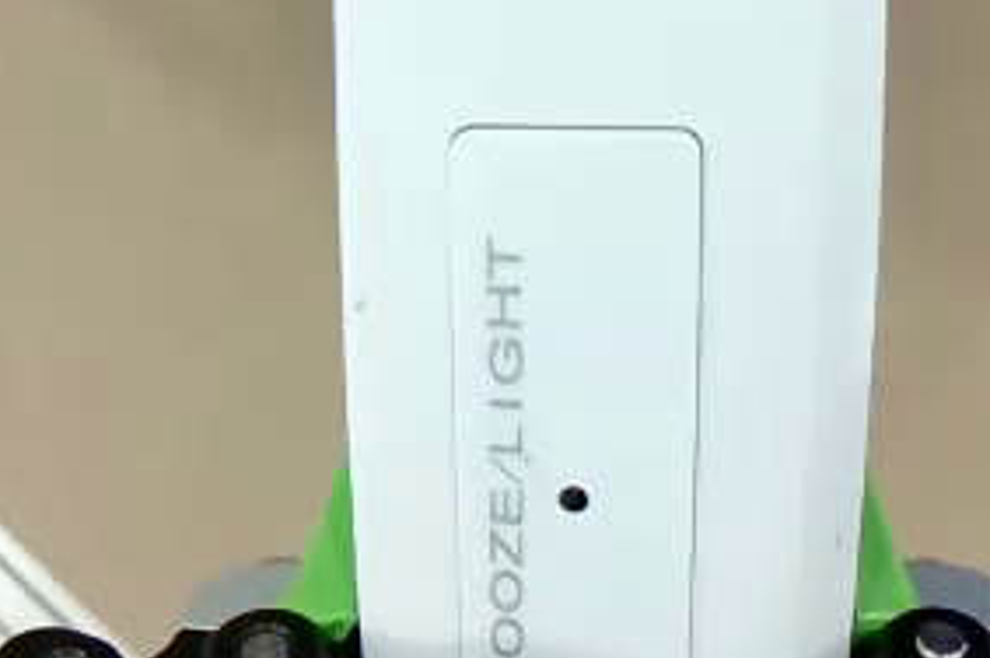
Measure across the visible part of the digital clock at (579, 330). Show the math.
Real span: about 4.4 cm
Opposite edges: (348, 330), (872, 330)
Span in the image = 872 - 348 = 524 px
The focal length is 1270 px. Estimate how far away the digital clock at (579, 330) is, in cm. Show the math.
Distance from the camera = focal length * real span / span in the image = 1270 * 4.4 / 524 = 10.7 cm
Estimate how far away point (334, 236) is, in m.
0.39
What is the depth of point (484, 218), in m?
0.10
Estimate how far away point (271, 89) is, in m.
0.39
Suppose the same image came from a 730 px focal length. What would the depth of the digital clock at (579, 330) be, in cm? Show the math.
Distance from the camera = focal length * real span / span in the image = 730 * 4.4 / 524 = 6.1 cm
